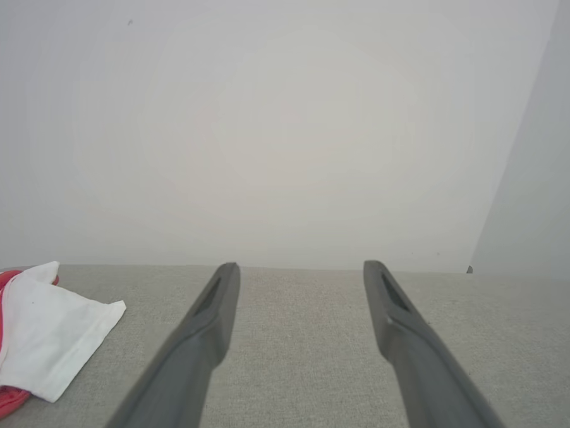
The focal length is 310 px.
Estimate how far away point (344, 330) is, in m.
0.309
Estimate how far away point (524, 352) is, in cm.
29.9
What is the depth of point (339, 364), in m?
0.271
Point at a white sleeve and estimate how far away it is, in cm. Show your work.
Location: (44, 347)
Opposite edges: (14, 386), (70, 291)
Size in pixels = √((70 − 14)² + (386 − 291)²) = 110 px
Actual size ≈ 9.4 cm
Distance from the camera = focal length × actual size / size in pixels = 310 × 9.4 / 110 = 26.5 cm
